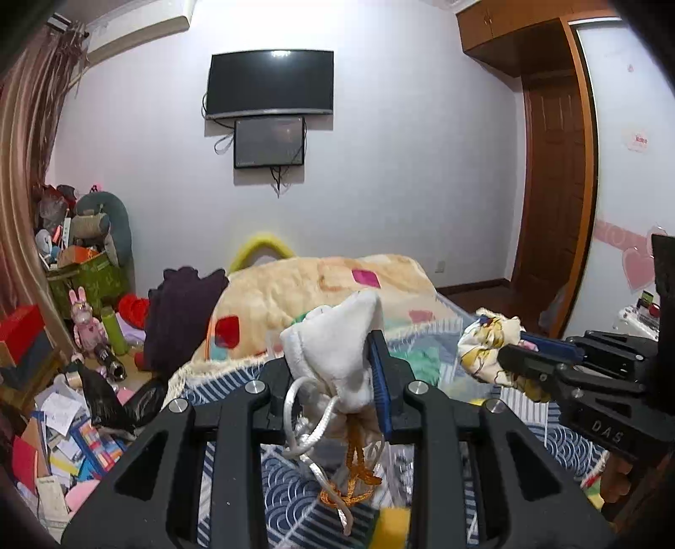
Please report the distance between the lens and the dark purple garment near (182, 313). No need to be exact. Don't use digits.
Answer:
Sixty-two centimetres
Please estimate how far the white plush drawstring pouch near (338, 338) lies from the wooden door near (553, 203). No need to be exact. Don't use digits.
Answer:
Two hundred twenty-seven centimetres
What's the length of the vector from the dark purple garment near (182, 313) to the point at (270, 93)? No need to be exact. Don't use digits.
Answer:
One hundred twenty-one centimetres
